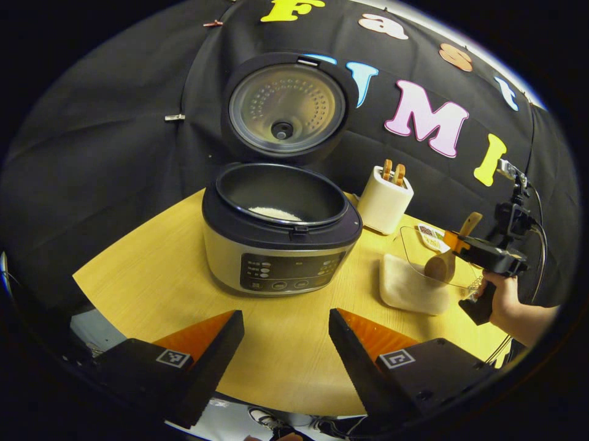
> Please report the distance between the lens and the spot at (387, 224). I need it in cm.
50.1 cm.
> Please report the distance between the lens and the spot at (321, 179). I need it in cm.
35.2 cm.
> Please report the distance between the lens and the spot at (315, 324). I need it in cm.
26.1 cm.
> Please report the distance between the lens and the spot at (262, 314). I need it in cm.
26.0 cm.
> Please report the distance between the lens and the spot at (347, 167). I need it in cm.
71.5 cm.
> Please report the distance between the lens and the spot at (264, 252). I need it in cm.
19.9 cm.
